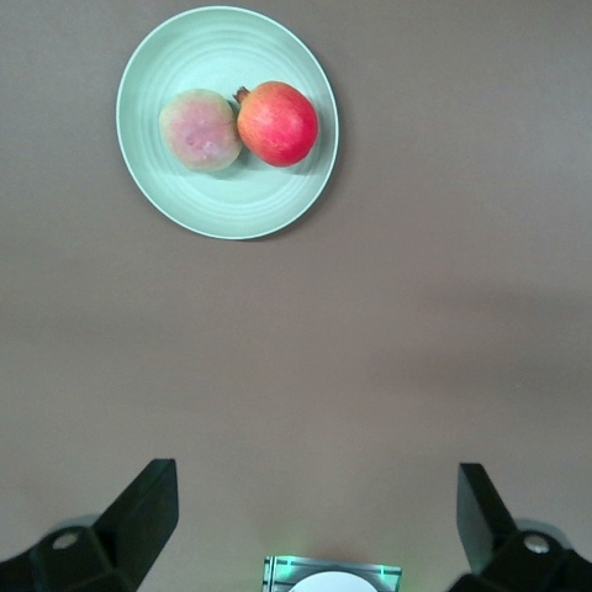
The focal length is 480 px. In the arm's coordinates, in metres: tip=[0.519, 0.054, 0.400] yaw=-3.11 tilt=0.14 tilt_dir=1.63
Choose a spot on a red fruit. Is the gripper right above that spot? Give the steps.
Red fruit: pixel (278, 117)
Going straight down, the gripper lands at: (339, 261)
Gap right in the picture ≈ -0.052 m
Gap up in the picture ≈ 0.150 m
Picture right, in the arm's axes = (cos(yaw), sin(yaw)) = (cos(-3.11), sin(-3.11)) = (-1.000, -0.032)
Picture up, in the arm's axes = (-sin(yaw), cos(yaw)) = (0.032, -1.000)
Move = gap right × picture right + gap up × picture up = -0.052 × (-1.000, -0.032) + 0.150 × (0.032, -1.000) = (0.057, -0.148) m
Goal = tip + move = (0.519, 0.054) + (0.057, -0.148) = (0.576, -0.094) m
Distance to move = √(0.057² + (-0.148)²) = 0.159 m
Lined up (within 0.02 m)? 0.159 ≥ 0.02, so no
